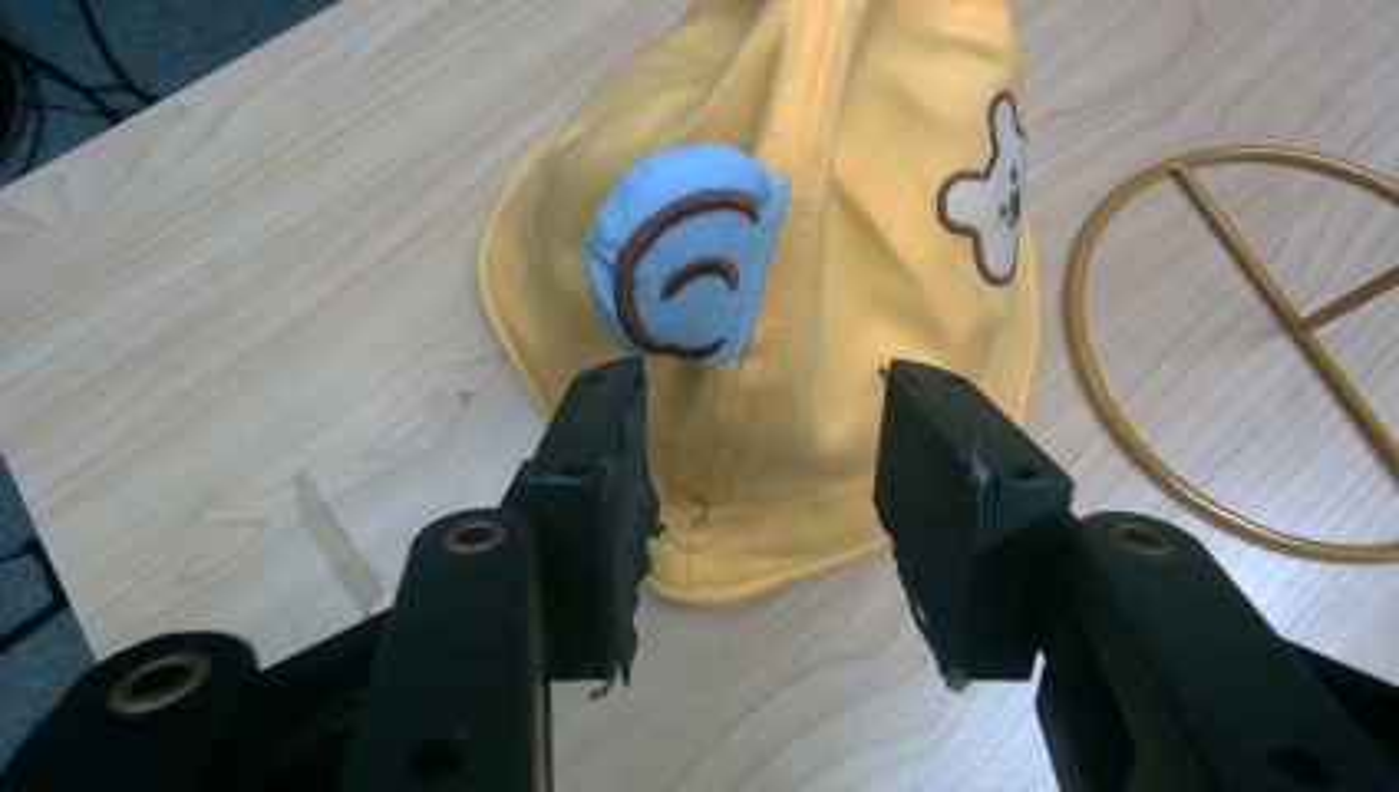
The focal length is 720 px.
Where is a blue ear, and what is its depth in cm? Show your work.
Location: (681, 235)
Opposite edges: (651, 352), (707, 142)
Apparent size = sqrt((707 - 651)^2 + (352 - 142)^2) = 217 px
True size: about 4.0 cm
Distance = focal length * true size / apparent size = 720 * 4.0 / 217 = 13.3 cm
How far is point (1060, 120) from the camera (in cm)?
29.0
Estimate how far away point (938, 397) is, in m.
0.094
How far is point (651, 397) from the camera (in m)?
0.182
